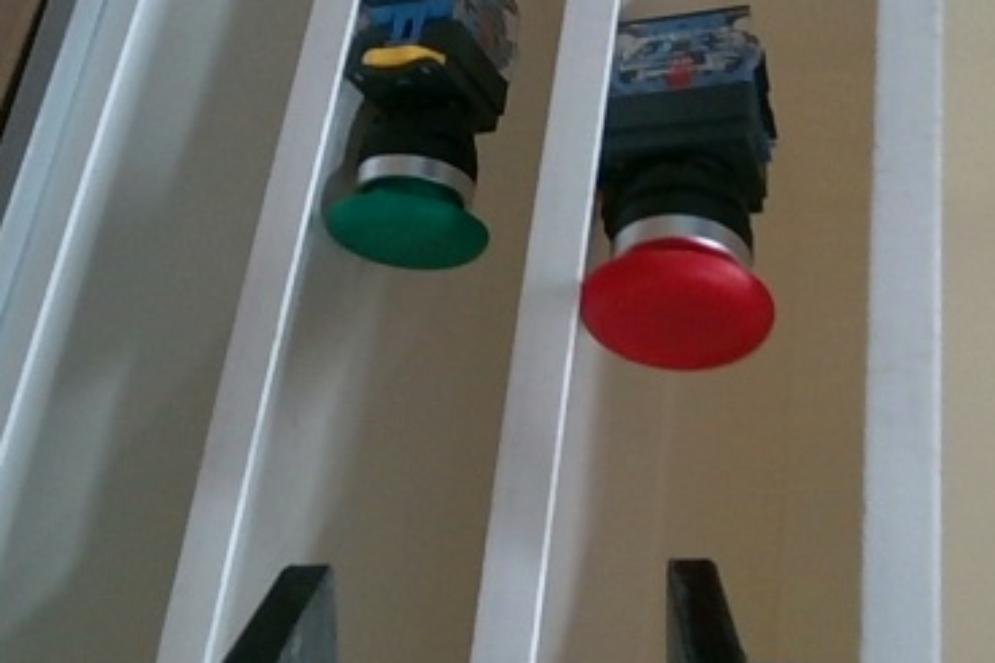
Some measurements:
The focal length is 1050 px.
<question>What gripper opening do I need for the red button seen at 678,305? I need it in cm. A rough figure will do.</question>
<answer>4 cm</answer>
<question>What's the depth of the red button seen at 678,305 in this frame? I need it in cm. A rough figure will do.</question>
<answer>20 cm</answer>
